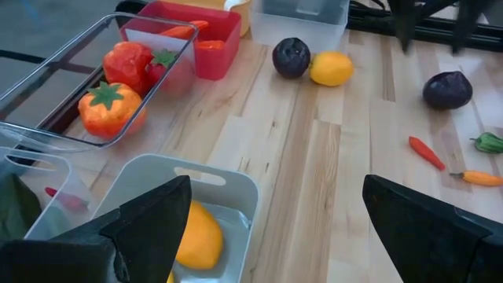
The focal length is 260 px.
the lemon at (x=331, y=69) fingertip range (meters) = 0.36
